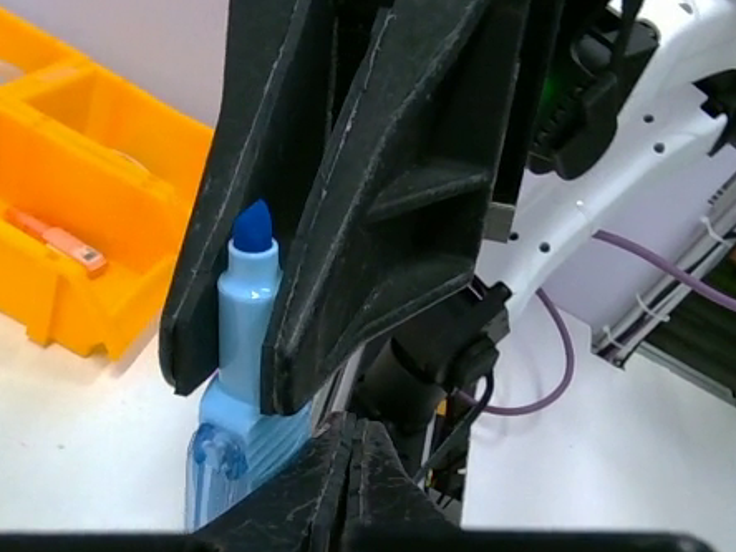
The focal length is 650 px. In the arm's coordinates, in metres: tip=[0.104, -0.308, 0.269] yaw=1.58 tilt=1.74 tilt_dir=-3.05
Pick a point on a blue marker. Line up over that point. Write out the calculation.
Blue marker: at (239, 446)
Going straight down, the gripper lands at: (351, 433)
Error right in the image ≈ -0.028 m
Error up in the image ≈ -0.033 m
Image right, in the arm's axes = (cos(yaw), sin(yaw)) = (cos(1.58), sin(1.58)) = (-0.009, 1.000)
Image up, in the arm's axes = (-sin(yaw), cos(yaw)) = (-1.000, -0.009)
Move = error right × image right + error up × image up = -0.028 × (-0.009, 1.000) + (-0.033) × (-1.000, -0.009) = (0.033, -0.028) m
New position = tip + move = (0.104, -0.308) + (0.033, -0.028) = (0.137, -0.336) m
Distance to move = √(0.033² + (-0.028)²) = 0.043 m
Lined up to begin with (within 0.02 m)? 0.043 ≥ 0.02, so no
